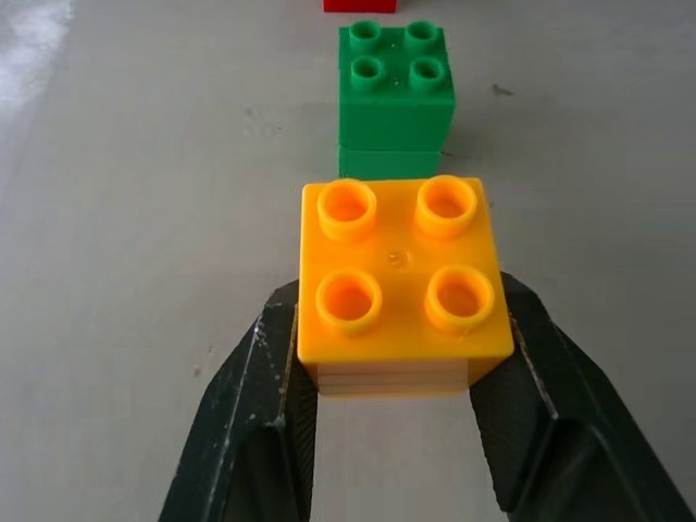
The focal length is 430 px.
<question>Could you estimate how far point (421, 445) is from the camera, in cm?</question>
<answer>9.4</answer>
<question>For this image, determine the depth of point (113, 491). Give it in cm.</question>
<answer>11.4</answer>
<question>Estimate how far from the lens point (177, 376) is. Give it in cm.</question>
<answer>12.7</answer>
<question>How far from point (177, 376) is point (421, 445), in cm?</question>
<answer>7.4</answer>
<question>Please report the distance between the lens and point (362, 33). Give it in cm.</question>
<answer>12.6</answer>
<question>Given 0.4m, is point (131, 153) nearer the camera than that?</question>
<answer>Yes.</answer>
